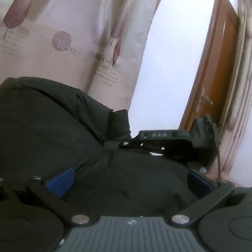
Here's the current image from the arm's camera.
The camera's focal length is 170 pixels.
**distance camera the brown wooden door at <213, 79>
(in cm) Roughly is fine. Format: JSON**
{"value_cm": 113}

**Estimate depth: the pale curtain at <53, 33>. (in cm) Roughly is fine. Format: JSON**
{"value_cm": 49}

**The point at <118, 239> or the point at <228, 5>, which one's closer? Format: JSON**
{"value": "point at <118, 239>"}

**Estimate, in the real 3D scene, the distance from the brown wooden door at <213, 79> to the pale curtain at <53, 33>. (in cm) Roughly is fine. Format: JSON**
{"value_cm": 111}

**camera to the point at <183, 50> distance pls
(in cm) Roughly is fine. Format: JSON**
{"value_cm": 90}

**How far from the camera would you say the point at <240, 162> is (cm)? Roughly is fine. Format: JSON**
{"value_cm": 139}

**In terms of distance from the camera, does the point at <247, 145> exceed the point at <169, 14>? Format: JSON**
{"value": true}

